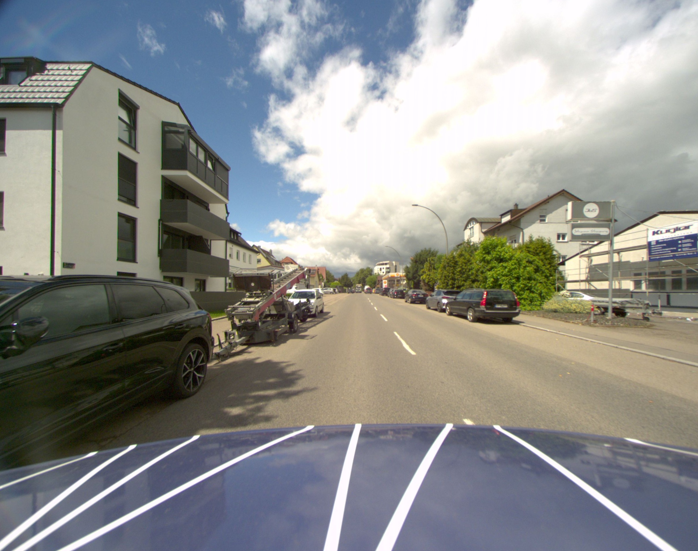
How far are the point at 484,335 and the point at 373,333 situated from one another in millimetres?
3777

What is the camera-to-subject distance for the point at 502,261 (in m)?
16.6

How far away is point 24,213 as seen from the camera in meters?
10.7

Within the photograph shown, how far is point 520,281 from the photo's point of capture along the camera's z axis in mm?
15542

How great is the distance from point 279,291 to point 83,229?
9.02 m

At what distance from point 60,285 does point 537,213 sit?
138ft

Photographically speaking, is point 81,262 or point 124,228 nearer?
point 81,262

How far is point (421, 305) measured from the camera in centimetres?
2403

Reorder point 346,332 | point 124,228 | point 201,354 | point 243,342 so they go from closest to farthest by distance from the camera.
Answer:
point 201,354 < point 243,342 < point 346,332 < point 124,228

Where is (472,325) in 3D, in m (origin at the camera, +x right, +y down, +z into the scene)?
(5.39, 2.19, 11.40)

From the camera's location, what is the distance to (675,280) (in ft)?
49.6

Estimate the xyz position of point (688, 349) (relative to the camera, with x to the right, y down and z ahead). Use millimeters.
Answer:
(9012, 1967, 6681)

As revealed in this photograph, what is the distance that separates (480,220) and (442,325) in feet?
114

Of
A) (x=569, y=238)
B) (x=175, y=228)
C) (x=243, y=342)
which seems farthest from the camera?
(x=175, y=228)

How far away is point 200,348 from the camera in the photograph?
14.0 feet

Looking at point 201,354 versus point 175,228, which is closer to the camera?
point 201,354

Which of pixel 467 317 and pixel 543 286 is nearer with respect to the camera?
pixel 467 317

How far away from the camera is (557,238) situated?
3290 centimetres

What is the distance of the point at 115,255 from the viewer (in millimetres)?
12871

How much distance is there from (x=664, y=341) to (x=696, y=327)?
21.7 ft

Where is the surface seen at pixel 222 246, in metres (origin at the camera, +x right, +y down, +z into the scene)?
(-10.35, -2.34, 22.91)

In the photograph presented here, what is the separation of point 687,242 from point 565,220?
21.2m

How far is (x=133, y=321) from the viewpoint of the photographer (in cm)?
364
